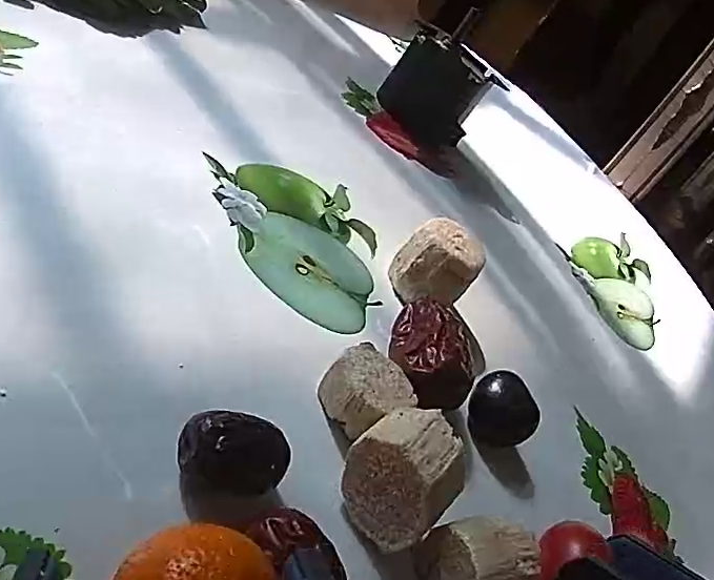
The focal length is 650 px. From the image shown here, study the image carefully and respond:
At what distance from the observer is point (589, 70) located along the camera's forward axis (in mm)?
1416

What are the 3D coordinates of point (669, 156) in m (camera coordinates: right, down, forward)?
(1.502, -0.663, 2.763)

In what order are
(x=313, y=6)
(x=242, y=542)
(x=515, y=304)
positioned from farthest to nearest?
(x=313, y=6) → (x=515, y=304) → (x=242, y=542)

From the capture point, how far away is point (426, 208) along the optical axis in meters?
0.34

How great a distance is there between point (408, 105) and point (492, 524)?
0.30 meters

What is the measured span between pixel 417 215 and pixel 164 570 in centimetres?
24.7

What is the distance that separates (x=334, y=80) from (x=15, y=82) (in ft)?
0.73

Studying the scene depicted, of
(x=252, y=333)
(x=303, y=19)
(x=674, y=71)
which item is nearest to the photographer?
(x=252, y=333)

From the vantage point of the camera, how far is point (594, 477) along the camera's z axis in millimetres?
262

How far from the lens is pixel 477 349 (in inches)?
10.54

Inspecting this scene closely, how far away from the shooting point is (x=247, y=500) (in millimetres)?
151

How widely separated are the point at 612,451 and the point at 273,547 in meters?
0.21

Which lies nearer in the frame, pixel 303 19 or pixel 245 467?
pixel 245 467

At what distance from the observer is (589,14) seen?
50.35 inches

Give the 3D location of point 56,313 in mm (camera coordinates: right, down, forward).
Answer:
(-77, 5, 155)

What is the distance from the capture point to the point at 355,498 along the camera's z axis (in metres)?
0.17

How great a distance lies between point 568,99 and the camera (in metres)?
1.47

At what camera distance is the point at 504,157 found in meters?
0.49

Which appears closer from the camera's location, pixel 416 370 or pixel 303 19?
pixel 416 370

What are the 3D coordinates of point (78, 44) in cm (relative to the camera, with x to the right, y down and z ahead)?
(-11.9, -11.8, 26.4)

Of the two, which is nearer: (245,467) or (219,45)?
(245,467)

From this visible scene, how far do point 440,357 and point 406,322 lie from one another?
24 millimetres
